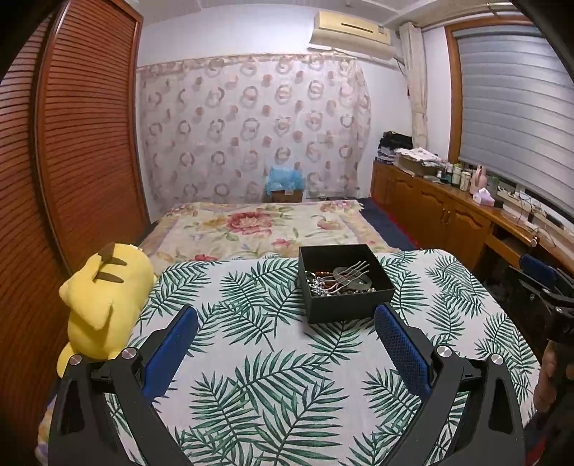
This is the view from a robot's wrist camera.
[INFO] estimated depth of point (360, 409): 7 in
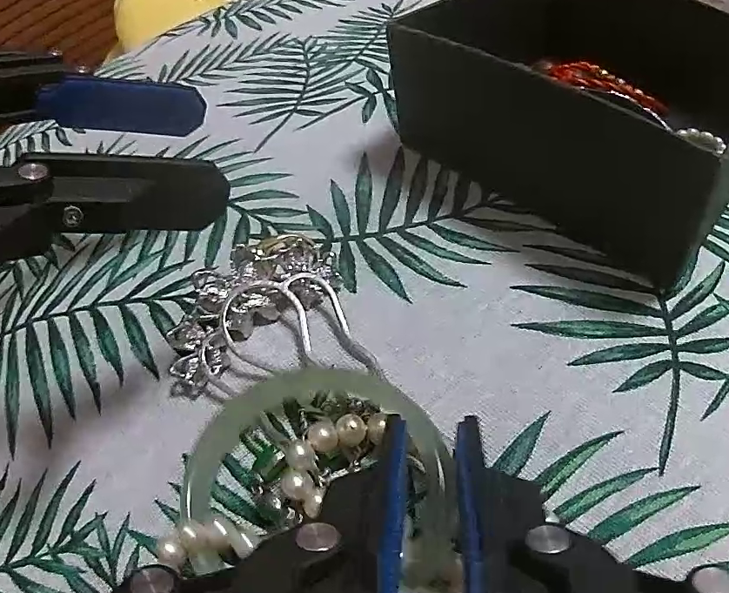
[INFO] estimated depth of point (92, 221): 4 in
